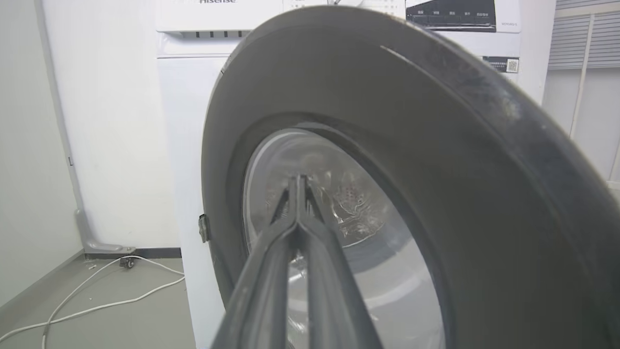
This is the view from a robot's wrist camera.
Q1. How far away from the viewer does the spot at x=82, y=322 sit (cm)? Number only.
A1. 78.9

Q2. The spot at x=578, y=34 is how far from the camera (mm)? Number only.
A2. 1336

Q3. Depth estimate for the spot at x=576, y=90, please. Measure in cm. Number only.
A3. 141.7

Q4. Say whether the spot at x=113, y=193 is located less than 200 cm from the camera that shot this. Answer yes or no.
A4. Yes.

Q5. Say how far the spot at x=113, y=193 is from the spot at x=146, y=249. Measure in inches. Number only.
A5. 11.2

